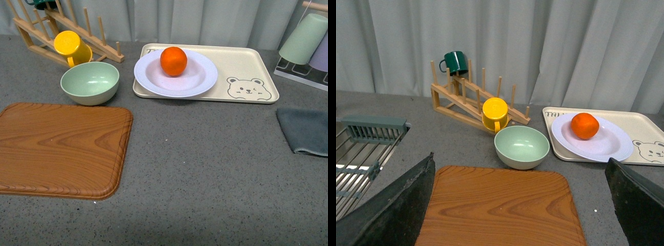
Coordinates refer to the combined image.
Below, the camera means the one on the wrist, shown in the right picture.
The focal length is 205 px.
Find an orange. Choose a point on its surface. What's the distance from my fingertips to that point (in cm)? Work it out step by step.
Where the fingertips would meet: pixel (520, 163), depth ~ 10.2 cm
Orange: pixel (585, 125), depth ~ 57.9 cm
Ahead = object depth - fingertip depth = 57.9 - 10.2 = 47.7 cm
Right of the fingertips ~ 23.3 cm
Down from the fingertips ~ -2.0 cm
Total distance = sqrt(ahead**2 + right**2 + down**2) = sqrt(47.7**2 + 23.3**2 + (-2.0)**2) = 53.1 cm
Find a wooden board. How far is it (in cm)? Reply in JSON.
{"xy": [500, 210], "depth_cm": 39.9}
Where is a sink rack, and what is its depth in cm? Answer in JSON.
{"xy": [361, 148], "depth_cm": 62.6}
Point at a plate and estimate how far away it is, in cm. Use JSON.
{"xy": [607, 148], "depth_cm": 59.3}
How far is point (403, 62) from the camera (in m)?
0.735
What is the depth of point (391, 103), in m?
0.750
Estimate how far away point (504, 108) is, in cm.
54.3
